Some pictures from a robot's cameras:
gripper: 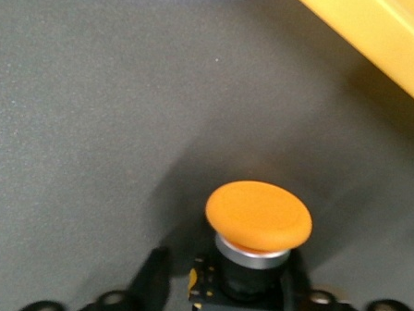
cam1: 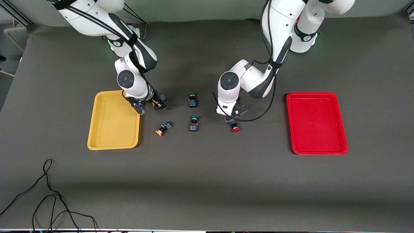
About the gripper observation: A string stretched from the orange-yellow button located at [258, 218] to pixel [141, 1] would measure 8 cm.
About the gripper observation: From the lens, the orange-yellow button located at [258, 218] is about 12 cm away.
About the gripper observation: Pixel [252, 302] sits 13 cm from the camera.
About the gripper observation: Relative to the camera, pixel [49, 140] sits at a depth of 14 cm.
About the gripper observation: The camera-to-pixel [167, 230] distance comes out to 15 cm.
